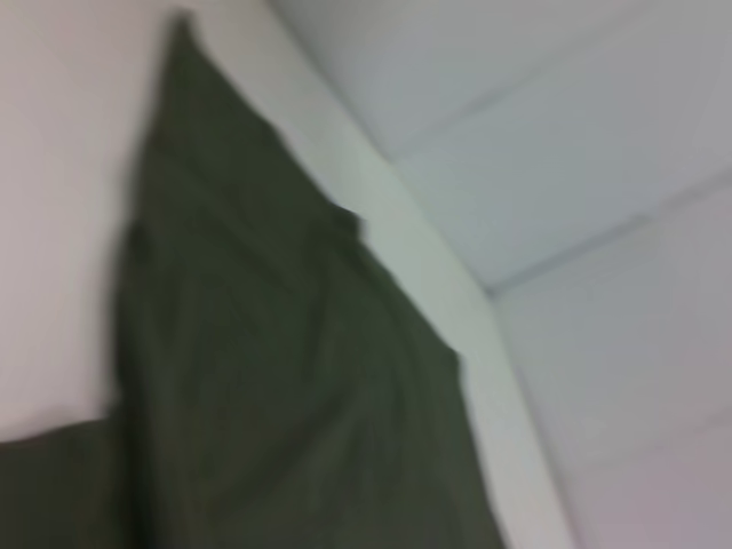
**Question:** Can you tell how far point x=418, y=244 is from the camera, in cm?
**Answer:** 99.3 centimeters or so.

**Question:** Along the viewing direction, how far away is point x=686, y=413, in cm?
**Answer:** Roughly 97.1 centimeters.

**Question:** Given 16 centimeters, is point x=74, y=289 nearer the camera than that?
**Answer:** no

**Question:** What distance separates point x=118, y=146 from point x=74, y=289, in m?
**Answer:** It's about 0.126 meters.

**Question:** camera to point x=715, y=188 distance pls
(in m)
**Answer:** Around 1.120 meters.

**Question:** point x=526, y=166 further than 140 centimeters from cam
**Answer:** no

